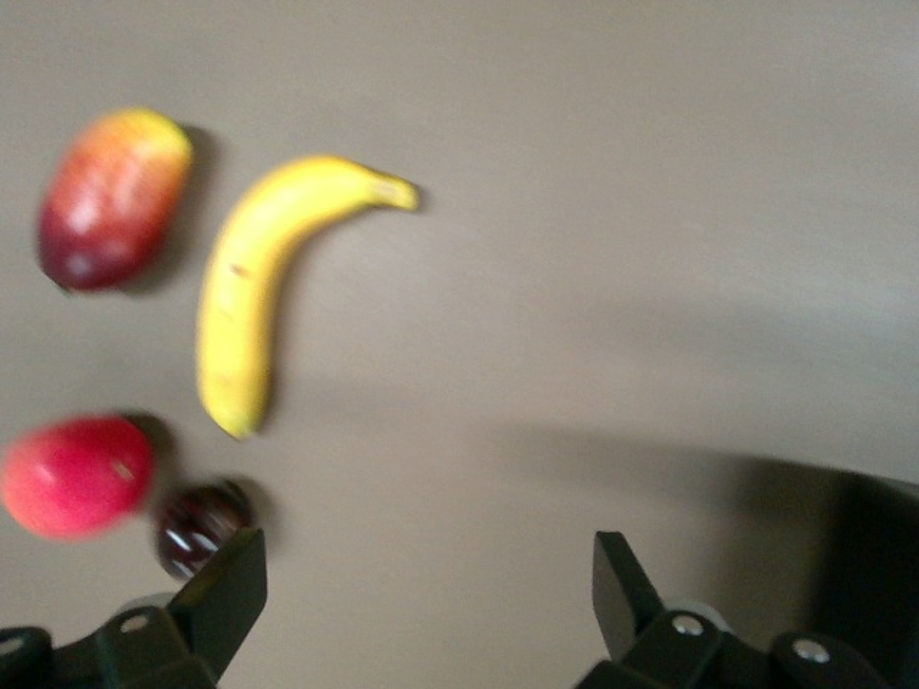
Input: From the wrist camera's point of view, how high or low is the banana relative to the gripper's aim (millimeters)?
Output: Up 137 millimeters
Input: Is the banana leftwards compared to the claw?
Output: Yes
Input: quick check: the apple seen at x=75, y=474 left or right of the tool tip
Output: Left
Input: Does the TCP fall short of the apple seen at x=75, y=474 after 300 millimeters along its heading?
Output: No
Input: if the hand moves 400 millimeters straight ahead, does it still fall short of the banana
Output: No
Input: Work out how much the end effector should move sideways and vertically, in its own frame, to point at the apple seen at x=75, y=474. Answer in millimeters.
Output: Left 216 millimeters / down 23 millimeters
